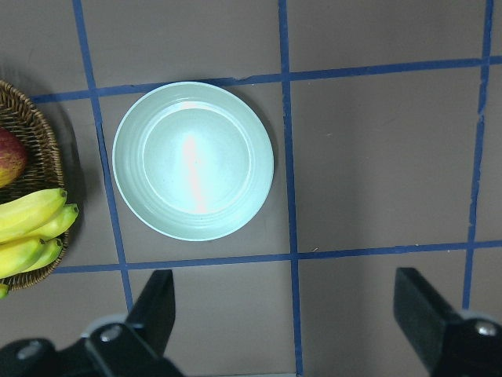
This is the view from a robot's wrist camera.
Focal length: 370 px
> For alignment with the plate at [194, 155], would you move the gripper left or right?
Left
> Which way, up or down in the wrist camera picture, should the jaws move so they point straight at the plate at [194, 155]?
Up
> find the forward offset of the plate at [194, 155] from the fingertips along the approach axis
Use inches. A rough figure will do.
12 inches
